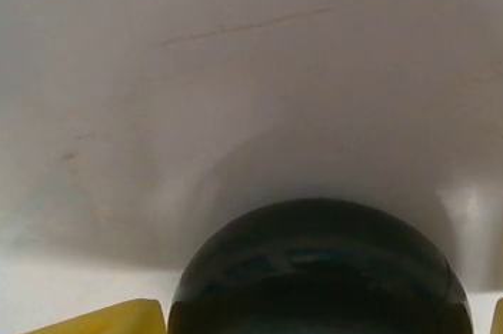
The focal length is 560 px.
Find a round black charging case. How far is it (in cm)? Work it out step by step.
Pixel: (319, 326)
Endpoints: (167, 329), (472, 329)
Span in the image = 472 − 167 = 305 px
Real span ≈ 4.7 cm
Distance = focal length × real span / span in the image = 560 × 4.7 / 305 = 8.6 cm
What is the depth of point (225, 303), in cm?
8.1
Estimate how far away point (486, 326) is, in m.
0.104
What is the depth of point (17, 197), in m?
0.097
